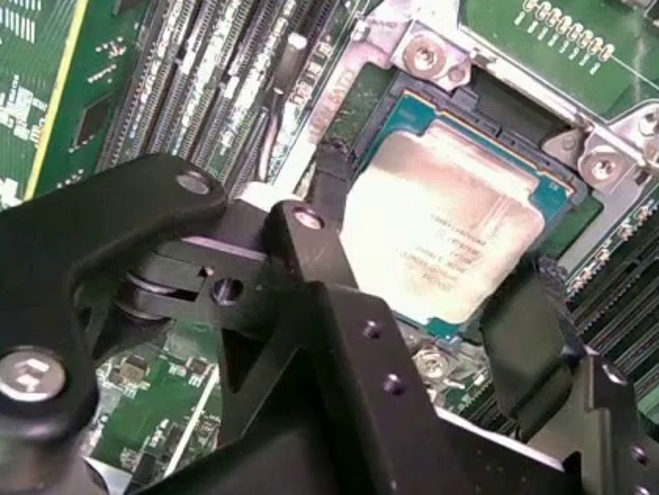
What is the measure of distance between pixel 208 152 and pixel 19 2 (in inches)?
1.95

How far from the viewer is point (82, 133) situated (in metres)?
0.13

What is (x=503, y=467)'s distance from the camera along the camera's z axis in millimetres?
82

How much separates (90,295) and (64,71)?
1.87 inches

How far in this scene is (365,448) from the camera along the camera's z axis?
6.7 cm

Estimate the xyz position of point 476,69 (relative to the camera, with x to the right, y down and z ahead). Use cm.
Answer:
(3.1, -3.8, 13.1)

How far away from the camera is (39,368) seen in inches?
2.50

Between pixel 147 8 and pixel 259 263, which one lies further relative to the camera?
pixel 147 8

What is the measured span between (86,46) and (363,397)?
0.266 feet

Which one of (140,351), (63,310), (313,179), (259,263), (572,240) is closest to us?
(63,310)

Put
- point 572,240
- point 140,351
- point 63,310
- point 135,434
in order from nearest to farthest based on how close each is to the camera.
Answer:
point 63,310, point 572,240, point 140,351, point 135,434

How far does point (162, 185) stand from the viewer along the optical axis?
0.10 m

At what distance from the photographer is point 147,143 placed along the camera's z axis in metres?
0.15

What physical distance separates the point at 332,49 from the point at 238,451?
0.09 metres

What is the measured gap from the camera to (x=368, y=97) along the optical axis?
0.14 metres

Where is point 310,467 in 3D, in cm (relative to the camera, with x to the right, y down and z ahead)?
(-0.2, 2.5, 7.0)

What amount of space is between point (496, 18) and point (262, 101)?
0.175ft

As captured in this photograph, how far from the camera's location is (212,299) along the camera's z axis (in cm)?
10.6

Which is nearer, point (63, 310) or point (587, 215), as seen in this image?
point (63, 310)

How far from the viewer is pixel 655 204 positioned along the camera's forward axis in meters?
0.14

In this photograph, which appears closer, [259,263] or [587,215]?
[259,263]

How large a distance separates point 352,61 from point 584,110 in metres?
0.05

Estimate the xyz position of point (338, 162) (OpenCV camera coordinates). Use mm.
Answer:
(2, -19, 138)
